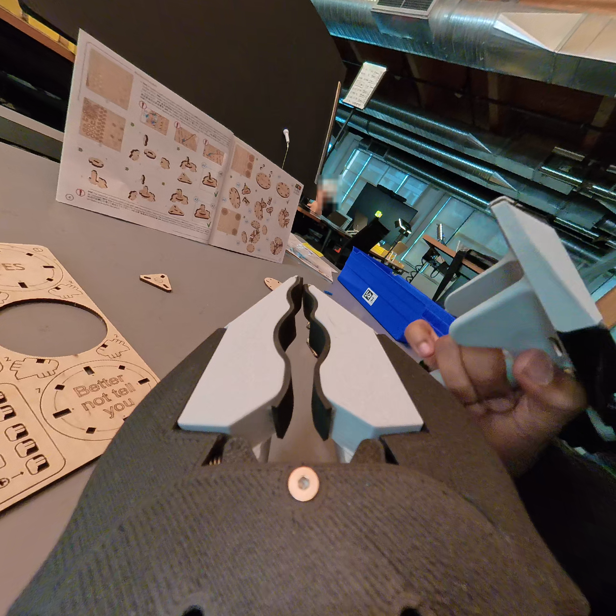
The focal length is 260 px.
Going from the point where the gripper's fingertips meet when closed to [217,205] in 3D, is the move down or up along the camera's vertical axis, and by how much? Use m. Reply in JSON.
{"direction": "up", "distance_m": 0.147}

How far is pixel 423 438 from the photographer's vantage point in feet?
0.20

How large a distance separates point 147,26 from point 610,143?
15.841 feet

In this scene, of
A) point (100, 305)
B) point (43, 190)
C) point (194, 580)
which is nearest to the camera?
point (194, 580)

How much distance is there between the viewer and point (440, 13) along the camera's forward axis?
2272 mm

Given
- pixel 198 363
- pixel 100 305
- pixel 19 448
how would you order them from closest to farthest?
pixel 198 363, pixel 19 448, pixel 100 305

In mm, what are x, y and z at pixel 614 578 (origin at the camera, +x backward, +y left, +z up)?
(-172, -204, -180)

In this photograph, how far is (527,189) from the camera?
14.051 feet

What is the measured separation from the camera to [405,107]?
471.4 cm

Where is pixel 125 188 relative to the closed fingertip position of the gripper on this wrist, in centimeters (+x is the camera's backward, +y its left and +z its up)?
(-16.6, 22.5, 13.3)

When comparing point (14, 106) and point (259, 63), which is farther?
point (14, 106)

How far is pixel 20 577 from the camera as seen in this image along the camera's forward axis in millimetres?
87

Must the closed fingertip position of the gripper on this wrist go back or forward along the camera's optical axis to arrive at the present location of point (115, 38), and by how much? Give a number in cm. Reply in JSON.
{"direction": "forward", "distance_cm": 12.9}

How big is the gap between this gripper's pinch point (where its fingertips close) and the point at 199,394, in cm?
9.4

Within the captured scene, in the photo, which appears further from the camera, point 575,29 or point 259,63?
point 575,29

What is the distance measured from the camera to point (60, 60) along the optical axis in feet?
3.76

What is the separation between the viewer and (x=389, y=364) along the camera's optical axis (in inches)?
3.23

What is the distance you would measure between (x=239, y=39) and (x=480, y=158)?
17.463ft

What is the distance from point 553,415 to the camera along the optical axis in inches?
5.50

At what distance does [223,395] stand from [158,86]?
40.5cm

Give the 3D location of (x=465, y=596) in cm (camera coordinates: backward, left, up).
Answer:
(-3.8, -2.3, -4.2)

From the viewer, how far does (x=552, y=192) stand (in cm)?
410.9

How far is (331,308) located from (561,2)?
4071 millimetres

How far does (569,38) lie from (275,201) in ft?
9.57

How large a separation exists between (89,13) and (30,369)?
364mm

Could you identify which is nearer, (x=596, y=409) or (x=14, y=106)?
(x=596, y=409)

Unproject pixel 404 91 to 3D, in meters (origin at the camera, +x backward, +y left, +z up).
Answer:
(-4.670, -1.736, 3.910)
